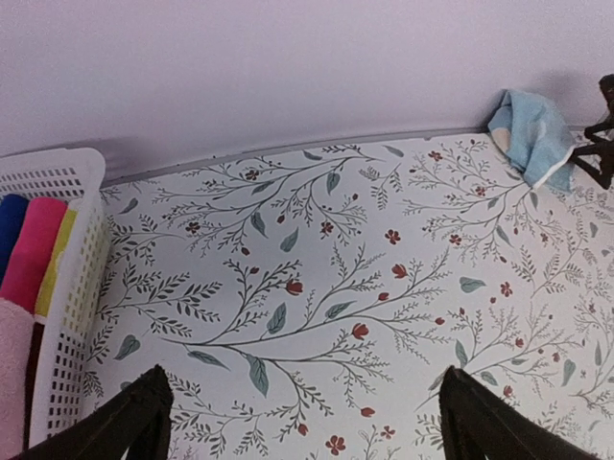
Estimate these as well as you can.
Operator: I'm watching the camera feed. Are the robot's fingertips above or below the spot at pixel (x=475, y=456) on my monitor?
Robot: above
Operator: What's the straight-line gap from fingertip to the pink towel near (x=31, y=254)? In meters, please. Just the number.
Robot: 0.29
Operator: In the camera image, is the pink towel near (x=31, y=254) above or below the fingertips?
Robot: above
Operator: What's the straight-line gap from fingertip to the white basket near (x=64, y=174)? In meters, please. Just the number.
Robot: 0.31
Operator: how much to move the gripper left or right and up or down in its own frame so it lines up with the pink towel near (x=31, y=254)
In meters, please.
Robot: left: 0.26, then down: 0.04
